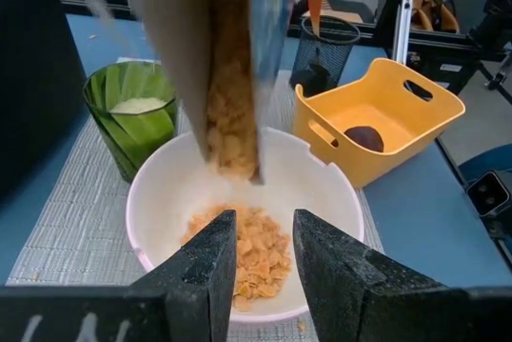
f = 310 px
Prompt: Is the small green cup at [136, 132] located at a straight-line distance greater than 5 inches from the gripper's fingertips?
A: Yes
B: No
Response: A

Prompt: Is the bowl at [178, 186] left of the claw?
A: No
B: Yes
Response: B

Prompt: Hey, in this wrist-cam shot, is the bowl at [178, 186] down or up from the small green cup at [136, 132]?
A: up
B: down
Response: B

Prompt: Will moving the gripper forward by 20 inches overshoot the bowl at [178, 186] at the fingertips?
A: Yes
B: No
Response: A

